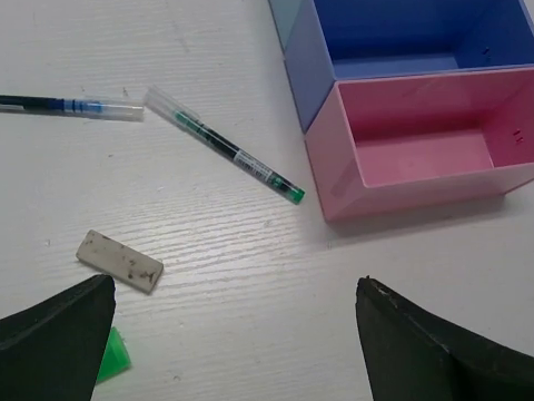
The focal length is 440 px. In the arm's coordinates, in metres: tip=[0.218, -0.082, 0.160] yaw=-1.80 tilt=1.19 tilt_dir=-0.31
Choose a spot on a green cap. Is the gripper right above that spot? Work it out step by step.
Green cap: at (117, 361)
Spot straight below the gripper: (197, 329)
Offset right in the image ≈ -0.049 m
Offset up in the image ≈ -0.022 m
Image right, in the arm's axes = (cos(yaw), sin(yaw)) = (cos(-1.80), sin(-1.80)) = (-0.227, -0.974)
Image up, in the arm's axes = (-sin(yaw), cos(yaw)) = (0.974, -0.227)
Move = offset right × image right + offset up × image up = -0.049 × (-0.227, -0.974) + (-0.022) × (0.974, -0.227) = (-0.010, 0.053) m
Goal = tip + move = (0.218, -0.082) + (-0.010, 0.053) = (0.208, -0.029) m
Distance to move = √((-0.010)² + 0.053²) = 0.054 m
Lined up (within 0.02 m)? 0.054 ≥ 0.02, so no
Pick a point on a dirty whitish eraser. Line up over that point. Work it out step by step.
Dirty whitish eraser: at (102, 253)
Spot straight below the gripper: (197, 329)
Offset right in the image ≈ -0.064 m
Offset up in the image ≈ 0.046 m
Image right, in the arm's axes = (cos(yaw), sin(yaw)) = (cos(-1.80), sin(-1.80)) = (-0.227, -0.974)
Image up, in the arm's axes = (-sin(yaw), cos(yaw)) = (0.974, -0.227)
Move = offset right × image right + offset up × image up = -0.064 × (-0.227, -0.974) + 0.046 × (0.974, -0.227) = (0.059, 0.052) m
Goal = tip + move = (0.218, -0.082) + (0.059, 0.052) = (0.277, -0.030) m
Distance to move = √(0.059² + 0.052²) = 0.079 m
Lined up already (within 0.02 m)? 0.079 ≥ 0.02, so no
